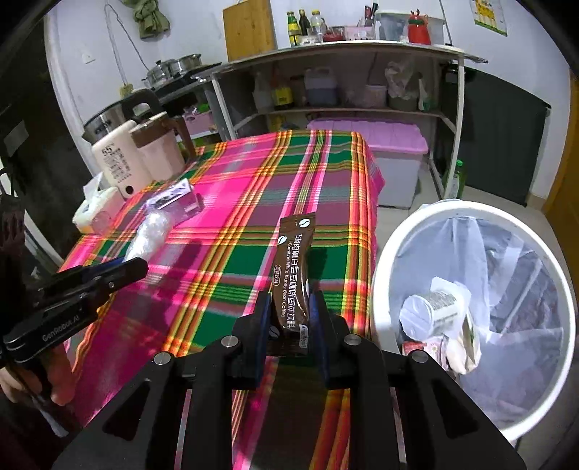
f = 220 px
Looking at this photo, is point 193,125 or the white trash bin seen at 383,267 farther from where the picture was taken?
point 193,125
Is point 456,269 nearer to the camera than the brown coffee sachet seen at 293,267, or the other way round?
brown coffee sachet seen at 293,267
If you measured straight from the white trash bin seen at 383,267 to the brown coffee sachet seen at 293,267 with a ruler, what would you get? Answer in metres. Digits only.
0.078
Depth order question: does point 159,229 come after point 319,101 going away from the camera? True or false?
false
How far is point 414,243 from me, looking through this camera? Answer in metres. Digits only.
0.193
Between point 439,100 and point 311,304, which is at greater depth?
point 439,100
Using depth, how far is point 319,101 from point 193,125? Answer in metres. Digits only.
0.638
